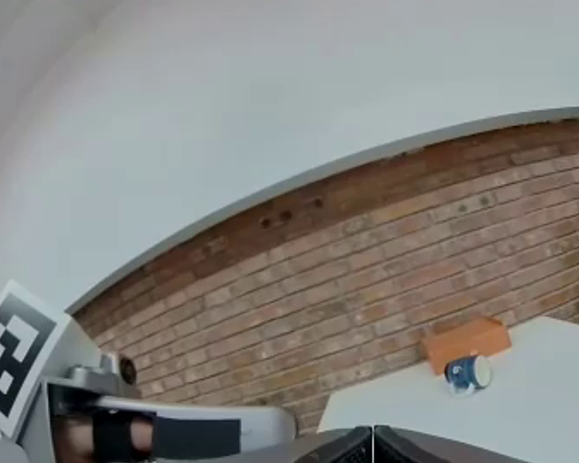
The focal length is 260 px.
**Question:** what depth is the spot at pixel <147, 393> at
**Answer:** About 1.014 m.

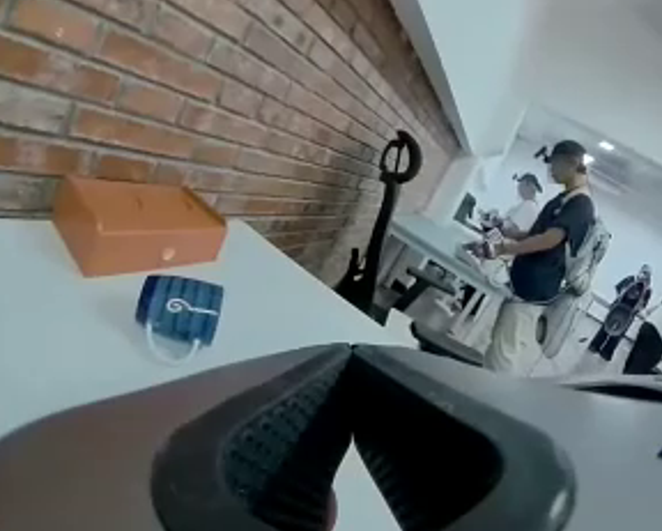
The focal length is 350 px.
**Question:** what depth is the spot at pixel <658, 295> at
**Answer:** About 3.360 m.

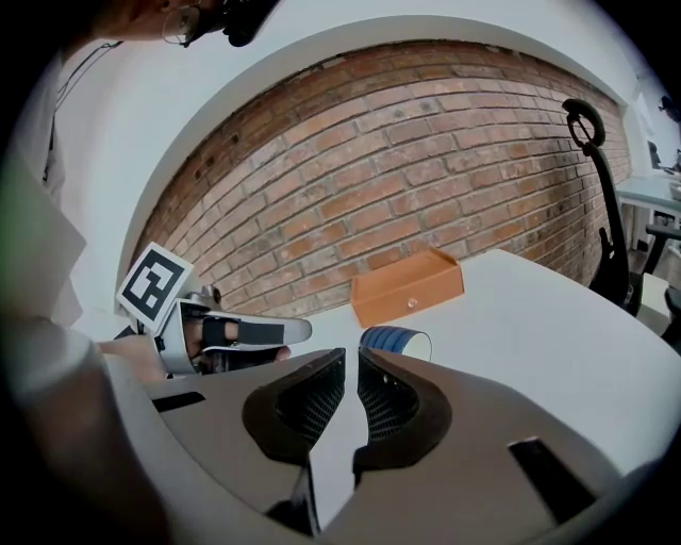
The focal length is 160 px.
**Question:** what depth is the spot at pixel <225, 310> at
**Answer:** About 0.579 m.

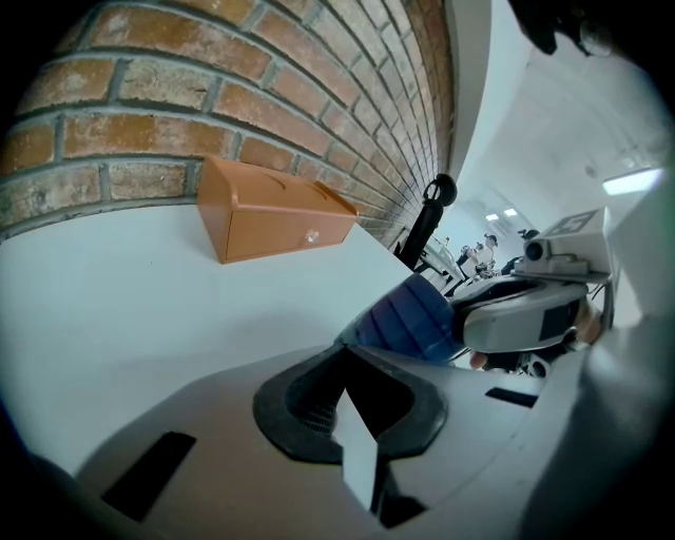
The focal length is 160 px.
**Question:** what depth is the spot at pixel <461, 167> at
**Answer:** About 0.916 m.

